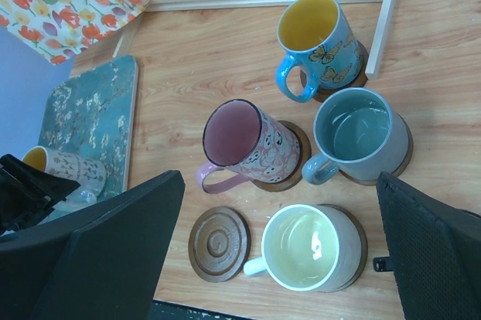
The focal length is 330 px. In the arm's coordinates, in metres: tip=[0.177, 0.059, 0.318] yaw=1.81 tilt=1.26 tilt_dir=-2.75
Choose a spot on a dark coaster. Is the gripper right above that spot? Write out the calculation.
Dark coaster: at (220, 238)
Where the gripper would land: (391, 228)
Offset right in the image ≈ -0.252 m
Offset up in the image ≈ -0.008 m
Image right, in the arm's axes = (cos(yaw), sin(yaw)) = (cos(1.81), sin(1.81)) = (-0.237, 0.972)
Image up, in the arm's axes = (-sin(yaw), cos(yaw)) = (-0.972, -0.237)
Move = offset right × image right + offset up × image up = -0.252 × (-0.237, 0.972) + (-0.008) × (-0.972, -0.237) = (0.068, -0.243) m
Goal = tip + move = (0.177, 0.059) + (0.068, -0.243) = (0.245, -0.184) m
Distance to move = √(0.068² + (-0.243)²) = 0.252 m
Lined up (within 0.02 m)? 0.252 ≥ 0.02, so no
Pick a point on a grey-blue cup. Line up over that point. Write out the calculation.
Grey-blue cup: at (361, 132)
Where the gripper would land: (391, 228)
Offset right in the image ≈ -0.025 m
Offset up in the image ≈ 0.125 m
Image right, in the arm's axes = (cos(yaw), sin(yaw)) = (cos(1.81), sin(1.81)) = (-0.237, 0.972)
Image up, in the arm's axes = (-sin(yaw), cos(yaw)) = (-0.972, -0.237)
Move = offset right × image right + offset up × image up = -0.025 × (-0.237, 0.972) + 0.125 × (-0.972, -0.237) = (-0.116, -0.054) m
Goal = tip + move = (0.177, 0.059) + (-0.116, -0.054) = (0.061, 0.005) m
Distance to move = √((-0.116)² + (-0.054)²) = 0.128 m
Lined up already (within 0.02 m)? 0.128 ≥ 0.02, so no
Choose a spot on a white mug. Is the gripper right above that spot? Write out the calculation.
White mug: at (309, 258)
Where the gripper would land: (391, 228)
Offset right in the image ≈ -0.107 m
Offset up in the image ≈ -0.036 m
Image right, in the arm's axes = (cos(yaw), sin(yaw)) = (cos(1.81), sin(1.81)) = (-0.237, 0.972)
Image up, in the arm's axes = (-sin(yaw), cos(yaw)) = (-0.972, -0.237)
Move = offset right × image right + offset up × image up = -0.107 × (-0.237, 0.972) + (-0.036) × (-0.972, -0.237) = (0.060, -0.095) m
Goal = tip + move = (0.177, 0.059) + (0.060, -0.095) = (0.237, -0.036) m
Distance to move = √(0.060² + (-0.095)²) = 0.112 m
Lined up (within 0.02 m)? 0.112 ≥ 0.02, so no
